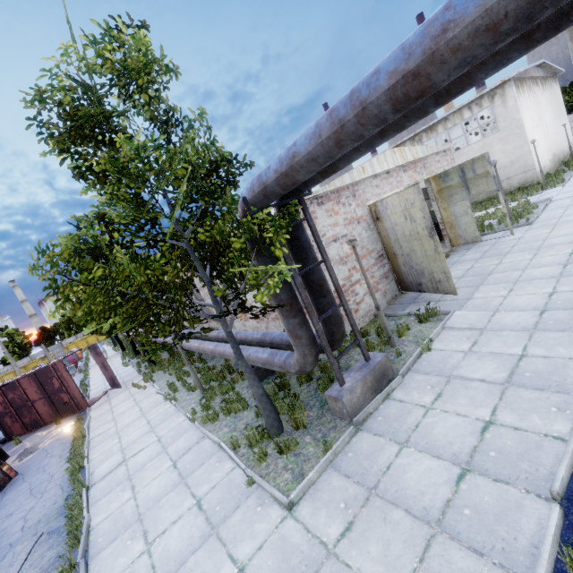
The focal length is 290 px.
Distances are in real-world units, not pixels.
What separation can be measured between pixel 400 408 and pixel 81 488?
8766 millimetres

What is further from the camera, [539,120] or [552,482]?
[539,120]

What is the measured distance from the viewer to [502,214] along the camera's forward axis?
17.0 metres

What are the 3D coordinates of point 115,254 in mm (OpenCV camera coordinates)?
(-9827, -1822, 16422)

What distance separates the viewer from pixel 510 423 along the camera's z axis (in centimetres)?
454

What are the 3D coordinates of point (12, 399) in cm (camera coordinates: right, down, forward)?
(-1523, 628, 1590)

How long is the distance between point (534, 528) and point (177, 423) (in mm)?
9135

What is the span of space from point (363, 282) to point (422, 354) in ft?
13.2

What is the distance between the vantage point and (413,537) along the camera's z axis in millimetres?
3637

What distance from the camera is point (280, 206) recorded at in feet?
21.5

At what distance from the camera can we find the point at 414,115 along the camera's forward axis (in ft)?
12.7

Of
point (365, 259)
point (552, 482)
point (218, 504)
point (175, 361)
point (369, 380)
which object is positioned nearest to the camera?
point (552, 482)

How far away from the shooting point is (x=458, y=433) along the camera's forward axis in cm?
475

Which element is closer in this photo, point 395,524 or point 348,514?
point 395,524

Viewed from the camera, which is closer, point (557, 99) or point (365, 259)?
point (365, 259)

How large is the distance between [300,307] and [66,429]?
588 inches

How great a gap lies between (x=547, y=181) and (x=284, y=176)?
24949 mm

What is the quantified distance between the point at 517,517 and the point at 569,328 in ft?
14.8

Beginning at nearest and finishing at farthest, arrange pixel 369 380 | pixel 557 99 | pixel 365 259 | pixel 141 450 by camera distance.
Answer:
pixel 369 380 → pixel 141 450 → pixel 365 259 → pixel 557 99

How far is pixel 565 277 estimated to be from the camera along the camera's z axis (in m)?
7.89

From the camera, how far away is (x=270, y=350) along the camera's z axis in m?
8.45

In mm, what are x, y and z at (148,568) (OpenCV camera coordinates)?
(-2327, 4753, 4820)

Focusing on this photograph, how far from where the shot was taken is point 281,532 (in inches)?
175
